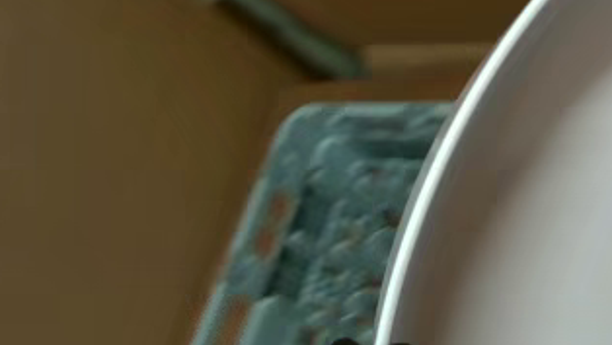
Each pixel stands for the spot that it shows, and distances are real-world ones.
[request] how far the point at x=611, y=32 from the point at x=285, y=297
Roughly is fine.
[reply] Just about 461 millimetres.
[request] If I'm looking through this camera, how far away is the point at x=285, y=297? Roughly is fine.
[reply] Approximately 555 millimetres.
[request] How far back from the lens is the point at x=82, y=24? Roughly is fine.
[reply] About 649 millimetres.
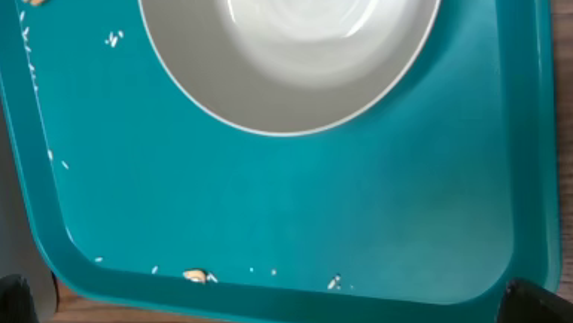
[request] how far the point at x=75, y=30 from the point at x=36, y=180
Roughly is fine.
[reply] Just about 104 millimetres.
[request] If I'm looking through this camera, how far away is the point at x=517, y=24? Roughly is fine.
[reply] Approximately 179 millimetres.
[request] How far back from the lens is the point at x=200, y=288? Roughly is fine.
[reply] About 279 millimetres.
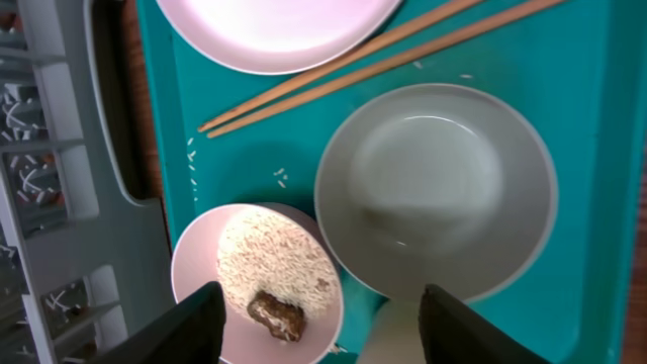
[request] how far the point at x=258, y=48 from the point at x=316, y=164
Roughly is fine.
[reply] Just about 87 millimetres.
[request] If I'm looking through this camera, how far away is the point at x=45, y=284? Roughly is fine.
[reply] Approximately 190 millimetres.
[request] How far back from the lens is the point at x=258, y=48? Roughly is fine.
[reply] About 217 millimetres.
